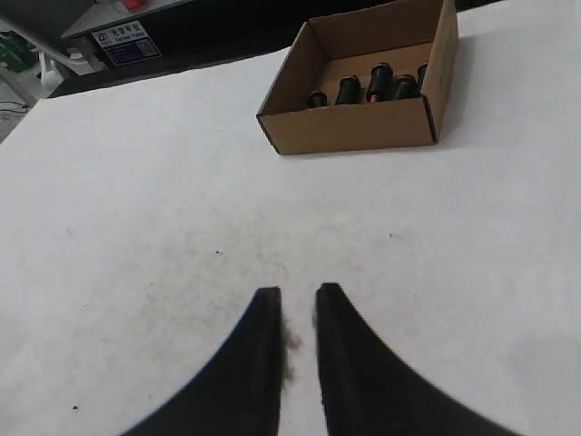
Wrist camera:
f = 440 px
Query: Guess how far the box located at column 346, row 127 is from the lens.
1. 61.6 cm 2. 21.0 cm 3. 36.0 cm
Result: 3
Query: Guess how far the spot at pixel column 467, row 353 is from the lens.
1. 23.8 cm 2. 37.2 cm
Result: 1
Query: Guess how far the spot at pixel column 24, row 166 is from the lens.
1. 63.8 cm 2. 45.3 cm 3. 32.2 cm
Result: 1
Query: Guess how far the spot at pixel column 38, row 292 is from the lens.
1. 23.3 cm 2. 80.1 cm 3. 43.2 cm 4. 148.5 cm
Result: 3
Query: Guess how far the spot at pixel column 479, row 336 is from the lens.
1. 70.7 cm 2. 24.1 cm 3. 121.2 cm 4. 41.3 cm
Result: 2
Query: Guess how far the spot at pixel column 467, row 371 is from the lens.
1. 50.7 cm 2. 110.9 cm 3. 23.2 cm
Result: 3
